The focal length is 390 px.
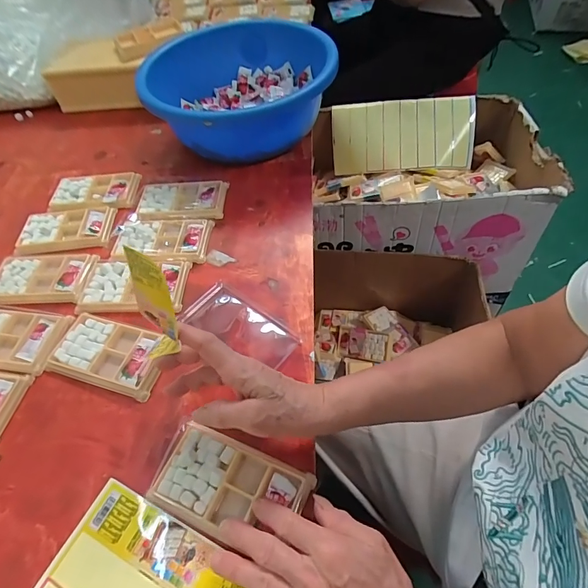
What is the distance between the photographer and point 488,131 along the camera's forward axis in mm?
937

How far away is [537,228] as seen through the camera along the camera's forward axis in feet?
2.573

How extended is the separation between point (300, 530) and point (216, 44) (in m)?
0.781

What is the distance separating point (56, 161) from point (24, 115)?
22.5 cm

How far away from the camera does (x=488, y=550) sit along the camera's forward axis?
288 millimetres

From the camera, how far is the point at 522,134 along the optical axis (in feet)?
2.845

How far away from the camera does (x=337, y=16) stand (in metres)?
1.610

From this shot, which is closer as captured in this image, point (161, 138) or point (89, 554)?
point (89, 554)

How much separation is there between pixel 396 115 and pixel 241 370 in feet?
2.866

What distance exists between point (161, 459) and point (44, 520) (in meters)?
0.113

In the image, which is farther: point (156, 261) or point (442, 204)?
point (442, 204)

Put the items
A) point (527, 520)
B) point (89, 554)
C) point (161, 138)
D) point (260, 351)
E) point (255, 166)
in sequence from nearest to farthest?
1. point (527, 520)
2. point (89, 554)
3. point (260, 351)
4. point (255, 166)
5. point (161, 138)

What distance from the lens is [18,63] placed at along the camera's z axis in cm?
79.0

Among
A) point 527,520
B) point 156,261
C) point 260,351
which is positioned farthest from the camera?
point 156,261

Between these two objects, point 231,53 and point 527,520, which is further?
point 231,53

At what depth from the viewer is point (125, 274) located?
520 millimetres

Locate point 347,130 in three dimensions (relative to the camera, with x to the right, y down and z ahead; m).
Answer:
(0.133, -0.410, 0.978)

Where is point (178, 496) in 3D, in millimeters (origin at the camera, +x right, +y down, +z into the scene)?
(-105, 184, 355)

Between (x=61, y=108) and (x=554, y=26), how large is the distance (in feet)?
8.375

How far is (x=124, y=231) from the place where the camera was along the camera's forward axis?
0.565 meters

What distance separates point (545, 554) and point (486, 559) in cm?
5.2

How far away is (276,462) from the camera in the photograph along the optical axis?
0.368 m

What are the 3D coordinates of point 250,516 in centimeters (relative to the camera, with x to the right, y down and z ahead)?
(-3.8, 19.1, 33.6)
